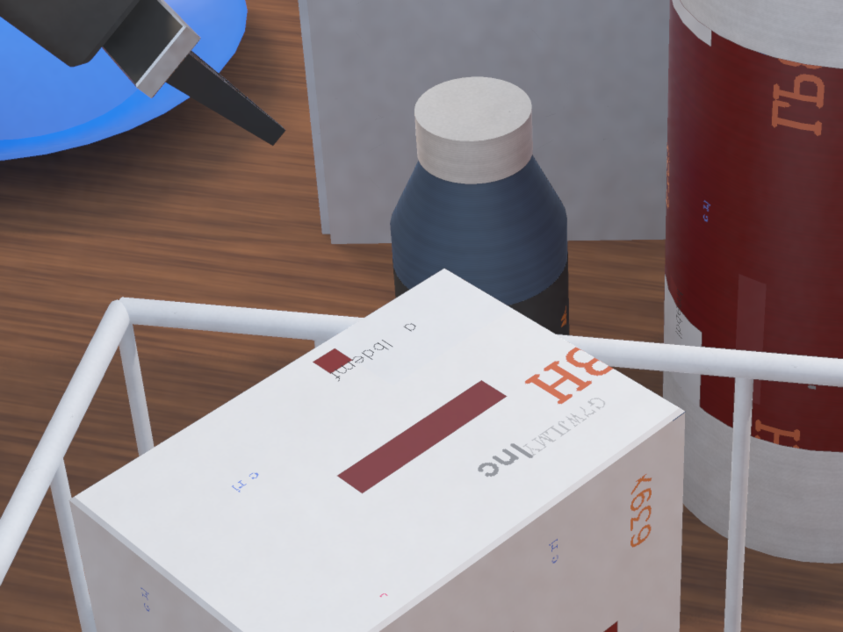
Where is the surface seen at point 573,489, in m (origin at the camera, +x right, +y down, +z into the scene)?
(0.027, 0.031, 0.390)

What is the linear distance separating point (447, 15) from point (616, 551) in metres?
0.280

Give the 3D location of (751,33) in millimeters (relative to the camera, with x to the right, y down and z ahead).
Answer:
(75, -64, 495)

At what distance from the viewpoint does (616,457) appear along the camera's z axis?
396mm

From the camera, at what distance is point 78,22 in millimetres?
545

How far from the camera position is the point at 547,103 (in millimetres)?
671

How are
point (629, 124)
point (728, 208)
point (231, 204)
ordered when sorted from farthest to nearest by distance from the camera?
point (231, 204) → point (629, 124) → point (728, 208)

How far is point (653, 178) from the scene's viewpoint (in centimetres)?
68.7

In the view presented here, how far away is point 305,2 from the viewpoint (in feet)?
2.165

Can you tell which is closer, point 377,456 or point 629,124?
point 377,456

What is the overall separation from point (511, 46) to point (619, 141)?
4.8 cm

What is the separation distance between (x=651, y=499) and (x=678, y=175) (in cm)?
15.3

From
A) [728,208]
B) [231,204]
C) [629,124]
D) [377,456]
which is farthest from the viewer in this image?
[231,204]

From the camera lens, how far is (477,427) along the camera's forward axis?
0.404m

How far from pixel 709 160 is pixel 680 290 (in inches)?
1.93

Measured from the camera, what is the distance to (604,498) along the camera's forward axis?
39.8 centimetres

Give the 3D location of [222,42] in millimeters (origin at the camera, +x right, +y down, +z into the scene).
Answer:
(-71, -98, 778)

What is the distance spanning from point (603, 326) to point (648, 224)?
47mm

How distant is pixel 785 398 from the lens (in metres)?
0.552

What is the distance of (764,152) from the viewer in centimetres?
51.1

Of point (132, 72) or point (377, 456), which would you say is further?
point (132, 72)

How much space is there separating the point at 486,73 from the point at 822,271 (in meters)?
0.173
